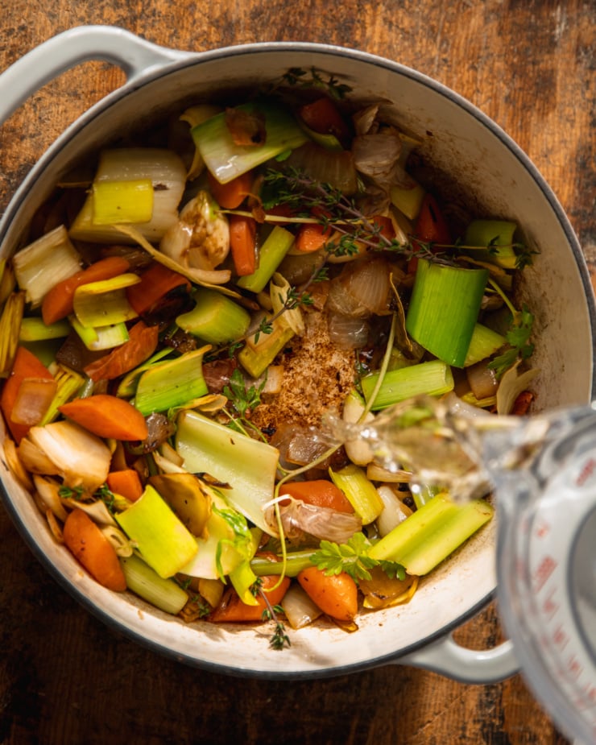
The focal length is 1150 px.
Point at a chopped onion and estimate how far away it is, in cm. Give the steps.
Location: (362, 288)
Opposite edges: (329, 309), (391, 269)
Size in pixels = √((391 - 329)² + (309 - 269)²) = 74 px
True size ≈ 3.2 cm
Depth = focal length · true size / size in pixels = 1150 · 3.2 / 74 = 49.7 cm
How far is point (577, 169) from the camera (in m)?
0.52
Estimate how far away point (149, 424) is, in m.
0.49
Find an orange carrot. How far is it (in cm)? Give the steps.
Location: (107, 416)
Opposite edges: (59, 406), (146, 428)
Size in pixels = √((146 - 59)² + (428 - 406)²) = 90 px
True size ≈ 3.8 cm
Depth = focal length · true size / size in pixels = 1150 · 3.8 / 90 = 48.6 cm
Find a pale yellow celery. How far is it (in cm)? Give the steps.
Location: (158, 533)
Opposite edges: (135, 502), (181, 569)
Size in pixels = √((181 - 135)² + (569 - 502)²) = 81 px
True size ≈ 3.4 cm
Depth = focal length · true size / size in pixels = 1150 · 3.4 / 81 = 48.3 cm
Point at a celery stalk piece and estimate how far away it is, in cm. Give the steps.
Location: (230, 462)
Opposite edges: (179, 415), (271, 499)
Size in pixels = √((271 - 179)² + (499 - 415)²) = 125 px
True size ≈ 5.4 cm
Depth = focal length · true size / size in pixels = 1150 · 5.4 / 125 = 49.7 cm
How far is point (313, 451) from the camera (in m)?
0.51
